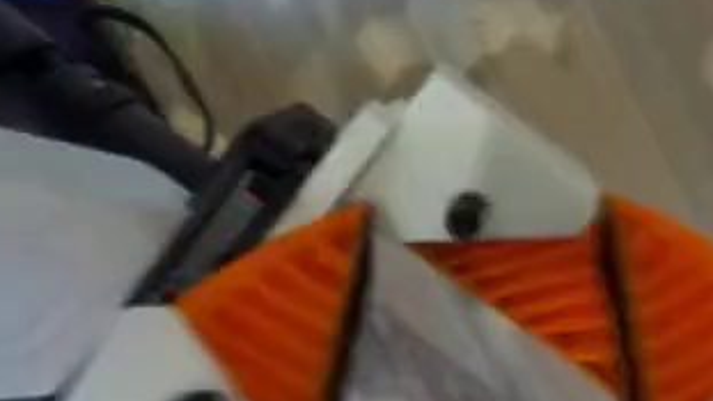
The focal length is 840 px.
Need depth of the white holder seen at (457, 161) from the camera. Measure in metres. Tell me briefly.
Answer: The camera sees the white holder seen at (457, 161) at a depth of 0.195 metres.
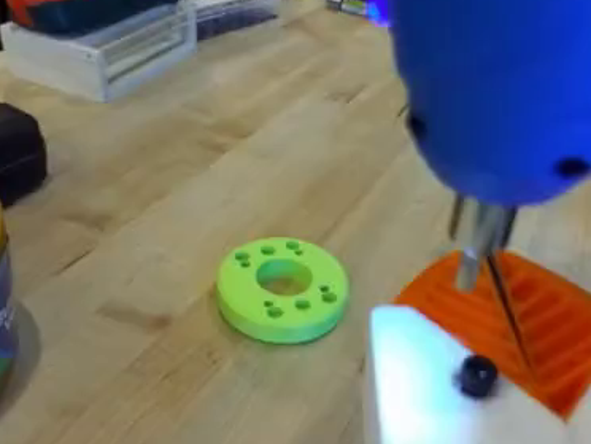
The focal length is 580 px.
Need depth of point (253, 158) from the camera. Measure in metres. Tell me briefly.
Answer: The camera sees point (253, 158) at a depth of 0.547 metres.
